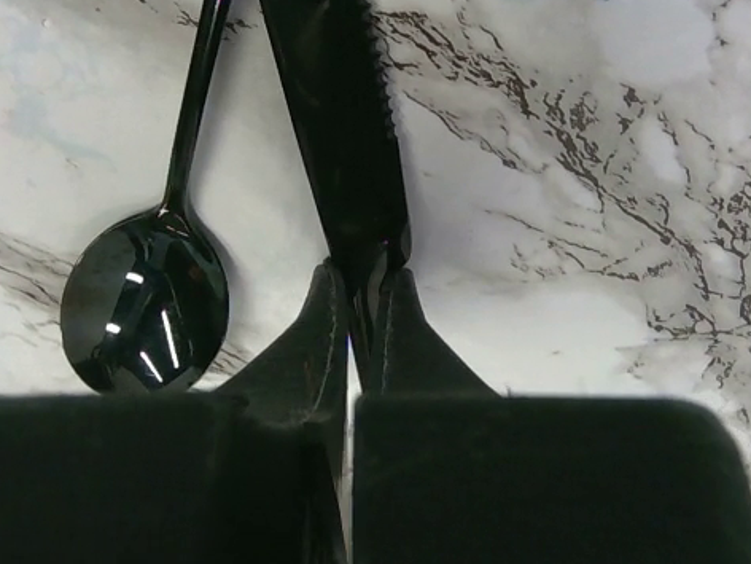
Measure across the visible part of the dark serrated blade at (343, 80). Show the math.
Physical size ~ 1.9 cm
Opposite edges: (286, 96), (383, 69)
Apparent size = sqrt((383 - 286)**2 + (96 - 69)**2) = 101 px
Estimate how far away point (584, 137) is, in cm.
12.2
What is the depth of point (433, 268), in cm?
15.0
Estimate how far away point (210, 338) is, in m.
0.151
